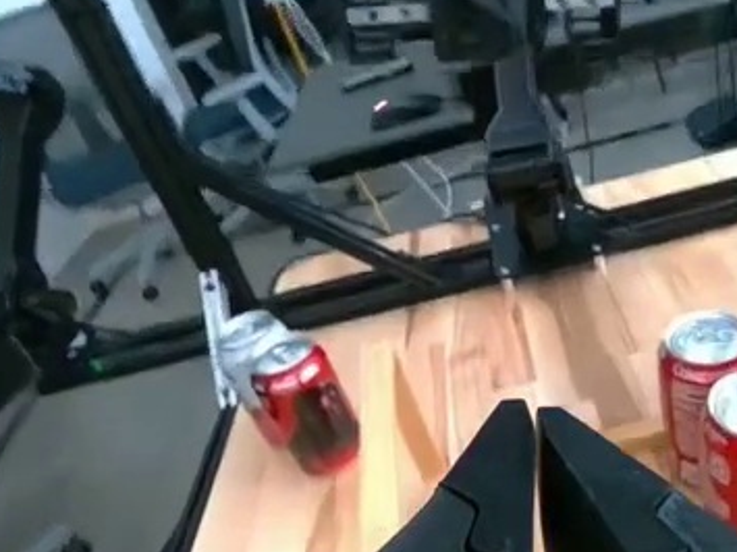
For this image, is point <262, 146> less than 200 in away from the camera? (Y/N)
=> Y
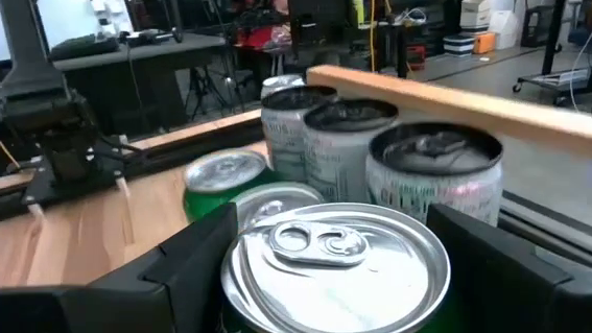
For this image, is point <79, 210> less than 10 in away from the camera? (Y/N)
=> N
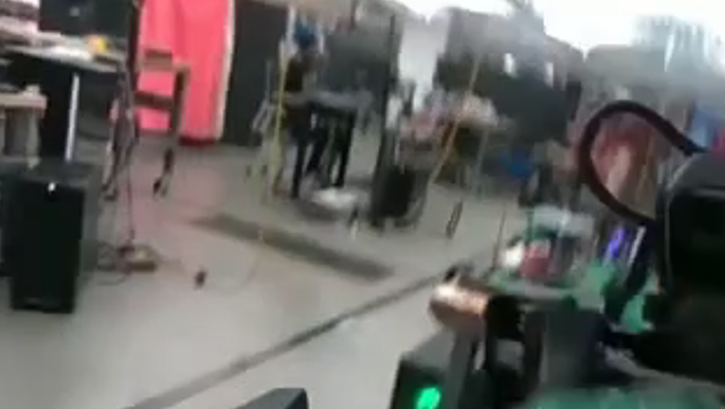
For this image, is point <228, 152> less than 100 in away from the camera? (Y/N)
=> N
